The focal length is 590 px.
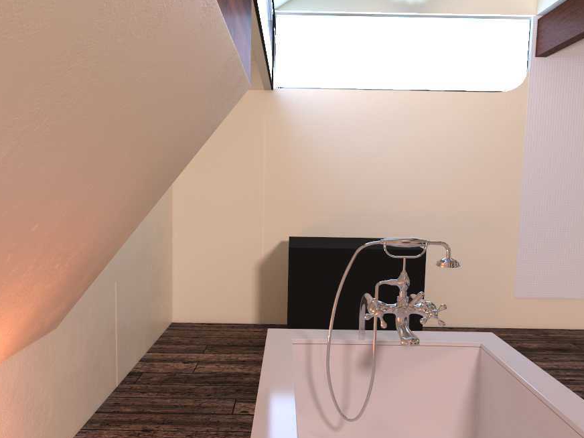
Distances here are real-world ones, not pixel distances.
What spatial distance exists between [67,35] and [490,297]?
460 centimetres

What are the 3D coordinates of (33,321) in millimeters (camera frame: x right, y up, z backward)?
(-866, -345, -1975)

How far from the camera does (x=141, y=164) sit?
172 cm

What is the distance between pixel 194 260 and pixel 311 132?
1.41 meters

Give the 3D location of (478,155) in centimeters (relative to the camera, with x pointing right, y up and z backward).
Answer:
(150, 51, -481)

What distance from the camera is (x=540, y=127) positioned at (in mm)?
4797

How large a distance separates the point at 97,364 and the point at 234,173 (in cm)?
220

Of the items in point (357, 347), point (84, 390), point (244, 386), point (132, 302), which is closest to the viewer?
point (357, 347)

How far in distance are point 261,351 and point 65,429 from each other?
173 cm

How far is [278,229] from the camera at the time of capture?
4846mm

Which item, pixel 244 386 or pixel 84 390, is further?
pixel 244 386

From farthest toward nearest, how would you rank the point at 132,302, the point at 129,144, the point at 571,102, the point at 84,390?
the point at 571,102
the point at 132,302
the point at 84,390
the point at 129,144

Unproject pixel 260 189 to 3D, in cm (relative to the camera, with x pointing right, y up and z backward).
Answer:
(-25, 23, -482)

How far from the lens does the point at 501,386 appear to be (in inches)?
68.9

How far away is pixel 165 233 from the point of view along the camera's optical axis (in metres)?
4.60

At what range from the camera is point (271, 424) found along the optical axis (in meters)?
1.26

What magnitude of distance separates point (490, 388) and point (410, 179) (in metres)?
3.12

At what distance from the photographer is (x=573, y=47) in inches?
188

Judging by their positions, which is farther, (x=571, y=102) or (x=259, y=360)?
(x=571, y=102)

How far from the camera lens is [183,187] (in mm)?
4821

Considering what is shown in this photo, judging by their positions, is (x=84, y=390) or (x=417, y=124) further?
(x=417, y=124)

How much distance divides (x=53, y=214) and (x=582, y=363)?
375 centimetres

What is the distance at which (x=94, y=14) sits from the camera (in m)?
0.86
